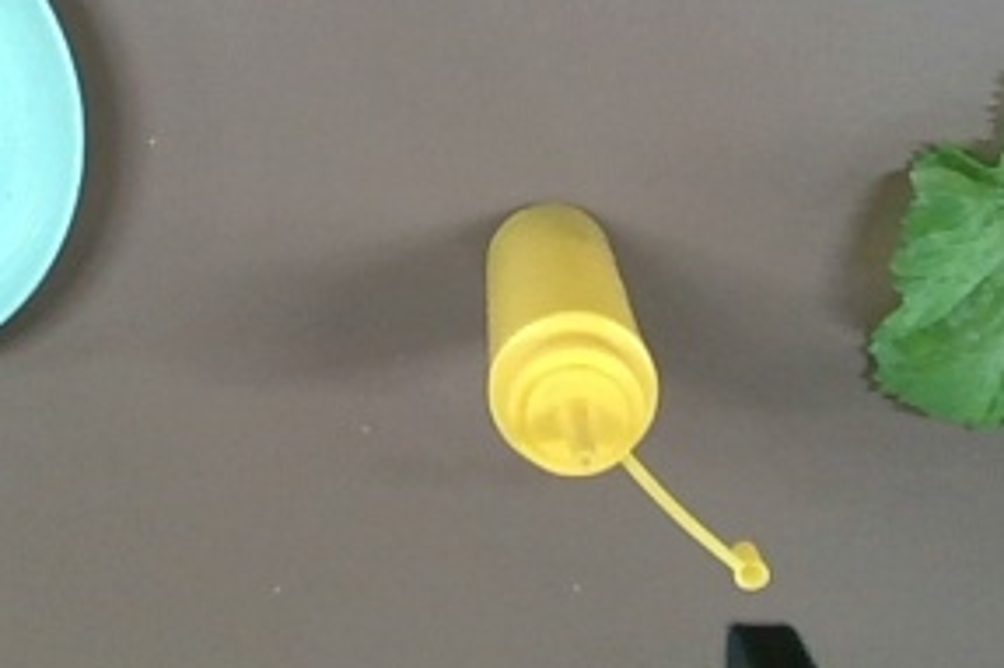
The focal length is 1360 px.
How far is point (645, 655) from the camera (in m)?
0.55
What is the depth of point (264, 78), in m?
0.50
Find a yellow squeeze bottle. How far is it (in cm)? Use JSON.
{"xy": [571, 365], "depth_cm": 36.9}
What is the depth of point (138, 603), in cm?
55.4
